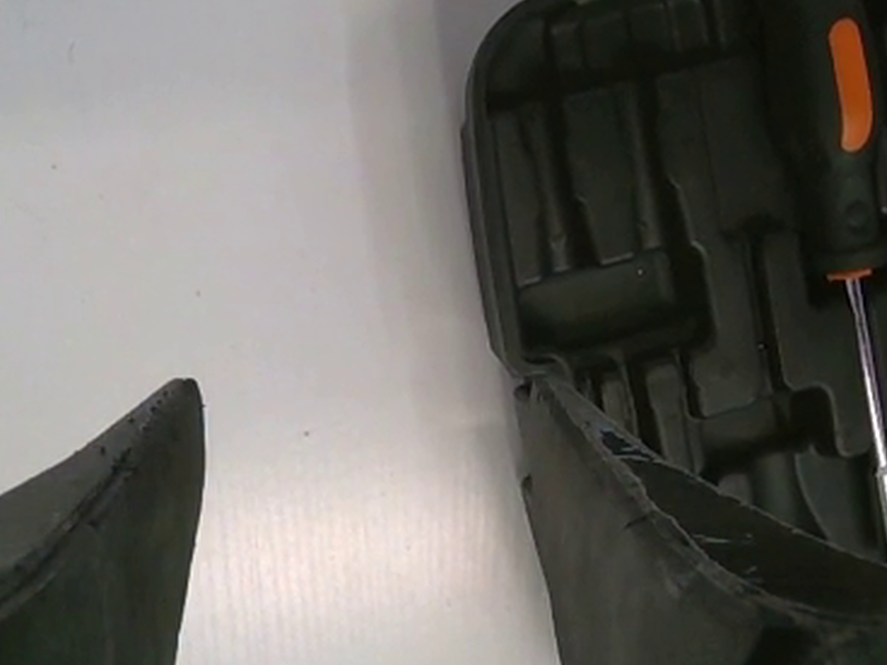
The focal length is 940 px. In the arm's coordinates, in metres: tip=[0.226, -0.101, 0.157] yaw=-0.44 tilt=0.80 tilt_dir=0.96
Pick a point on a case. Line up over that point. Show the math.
Case: at (647, 278)
Spot straight below the gripper: (290, 305)
Error right in the picture ~ 0.109 m
Error up in the picture ~ 0.007 m
Picture right, in the arm's axes = (cos(yaw), sin(yaw)) = (cos(-0.44), sin(-0.44)) = (0.905, -0.426)
Picture up, in the arm's axes = (-sin(yaw), cos(yaw)) = (0.426, 0.905)
Move = error right * picture right + error up * picture up = 0.109 * (0.905, -0.426) + 0.007 * (0.426, 0.905) = (0.102, -0.040) m
New position = tip + move = (0.226, -0.101) + (0.102, -0.040) = (0.328, -0.141) m
Length of the move = sqrt(0.102**2 + (-0.040)**2) = 0.110 m
Lined up to begin with (within 0.02 m)? 0.110 >= 0.02, so no
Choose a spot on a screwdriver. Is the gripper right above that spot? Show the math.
Screwdriver: at (813, 25)
Spot straight below the gripper: (290, 305)
Error right in the picture ~ 0.155 m
Error up in the picture ~ 0.084 m
Picture right, in the arm's axes = (cos(yaw), sin(yaw)) = (cos(-0.44), sin(-0.44)) = (0.905, -0.426)
Picture up, in the arm's axes = (-sin(yaw), cos(yaw)) = (0.426, 0.905)
Move = error right * picture right + error up * picture up = 0.155 * (0.905, -0.426) + 0.084 * (0.426, 0.905) = (0.176, 0.010) m
New position = tip + move = (0.226, -0.101) + (0.176, 0.010) = (0.402, -0.091) m
Length of the move = sqrt(0.176**2 + 0.010**2) = 0.176 m
Lined up (within 0.02 m)? 0.176 >= 0.02, so no
